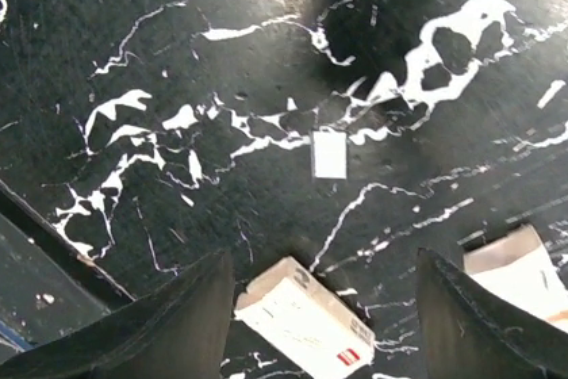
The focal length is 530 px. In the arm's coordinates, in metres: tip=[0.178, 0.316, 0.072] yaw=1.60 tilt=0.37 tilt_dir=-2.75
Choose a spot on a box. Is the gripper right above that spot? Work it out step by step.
Box: pixel (287, 306)
Where the gripper would land: (345, 168)
Error right in the picture: about -0.021 m
Error up in the picture: about -0.054 m
Picture right, in the arm's axes = (cos(yaw), sin(yaw)) = (cos(1.60), sin(1.60)) = (-0.029, 1.000)
Picture up, in the arm's axes = (-sin(yaw), cos(yaw)) = (-1.000, -0.029)
Move = error right * picture right + error up * picture up = -0.021 * (-0.029, 1.000) + (-0.054) * (-1.000, -0.029) = (0.055, -0.019) m
Target = tip + move = (0.178, 0.316) + (0.055, -0.019) = (0.233, 0.297) m
Distance to move = sqrt(0.055^2 + (-0.019)^2) = 0.058 m
Lined up (within 0.02 m)? 0.058 >= 0.02, so no
